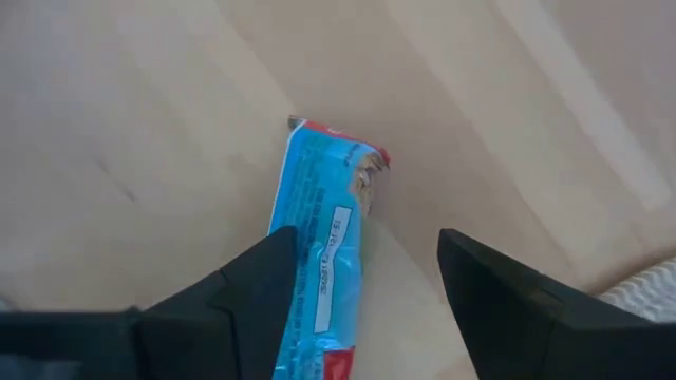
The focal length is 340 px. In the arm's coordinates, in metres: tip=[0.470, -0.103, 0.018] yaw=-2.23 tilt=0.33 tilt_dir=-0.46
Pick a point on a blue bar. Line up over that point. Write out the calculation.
Blue bar: pixel (322, 279)
Spot straight below the gripper: (370, 237)
Offset right in the picture: about -0.015 m
Offset up in the picture: about -0.009 m
Picture right, in the arm's axes = (cos(yaw), sin(yaw)) = (cos(-2.23), sin(-2.23)) = (-0.612, -0.790)
Picture up, in the arm's axes = (-sin(yaw), cos(yaw)) = (0.790, -0.612)
Move = offset right * picture right + offset up * picture up = -0.015 * (-0.612, -0.790) + (-0.009) * (0.790, -0.612) = (0.002, 0.017) m
Goal = tip + move = (0.470, -0.103) + (0.002, 0.017) = (0.472, -0.086) m
Distance to move = sqrt(0.002^2 + 0.017^2) = 0.017 m
Lined up before moving (within 0.02 m)? 0.017 < 0.02, so yes
